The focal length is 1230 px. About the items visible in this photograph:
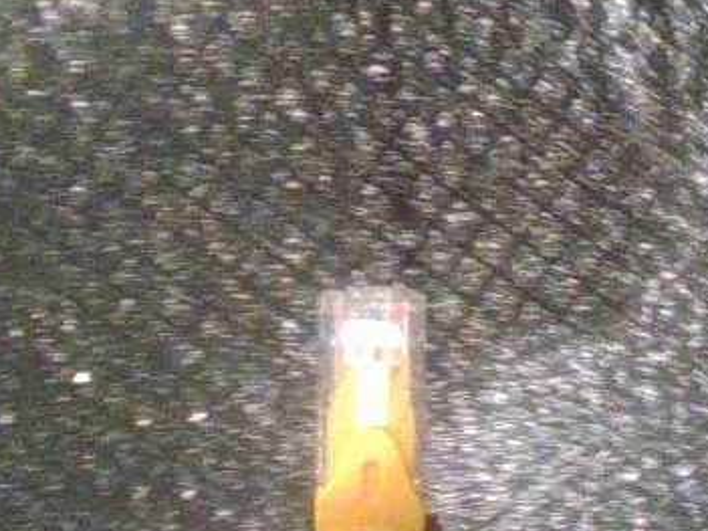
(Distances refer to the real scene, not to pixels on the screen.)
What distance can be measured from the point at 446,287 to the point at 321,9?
67mm

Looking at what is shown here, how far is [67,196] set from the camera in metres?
0.28

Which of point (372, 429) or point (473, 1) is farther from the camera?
point (473, 1)

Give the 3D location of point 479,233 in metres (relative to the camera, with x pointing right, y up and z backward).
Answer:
(0.028, 0.007, -0.272)

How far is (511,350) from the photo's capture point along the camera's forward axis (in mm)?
277

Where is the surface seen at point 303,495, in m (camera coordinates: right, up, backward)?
(-0.012, -0.054, -0.286)

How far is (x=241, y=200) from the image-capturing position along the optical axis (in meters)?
0.27

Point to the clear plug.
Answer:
[372,328]

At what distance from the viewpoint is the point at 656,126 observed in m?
0.27

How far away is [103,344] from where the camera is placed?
28.2 cm

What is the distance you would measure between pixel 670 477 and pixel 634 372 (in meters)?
0.03

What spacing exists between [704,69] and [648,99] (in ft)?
0.04

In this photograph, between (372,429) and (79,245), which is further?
(79,245)

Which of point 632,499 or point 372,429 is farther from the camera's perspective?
point 632,499

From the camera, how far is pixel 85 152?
10.76 inches

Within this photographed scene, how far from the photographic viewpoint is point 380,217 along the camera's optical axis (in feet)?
0.89

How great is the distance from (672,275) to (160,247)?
11.4cm

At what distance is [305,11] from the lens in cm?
26.5
